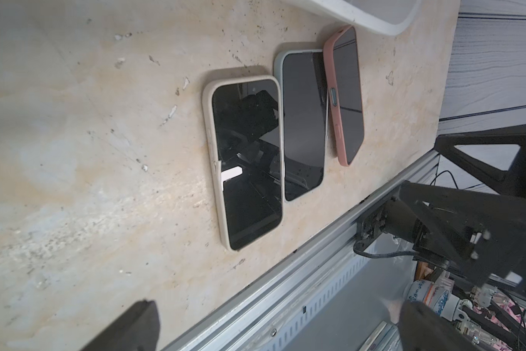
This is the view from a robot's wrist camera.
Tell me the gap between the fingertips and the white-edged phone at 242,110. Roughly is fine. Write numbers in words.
fifteen centimetres
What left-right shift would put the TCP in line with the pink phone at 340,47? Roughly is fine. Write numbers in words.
right: eight centimetres
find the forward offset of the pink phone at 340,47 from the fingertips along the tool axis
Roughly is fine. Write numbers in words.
twenty-five centimetres
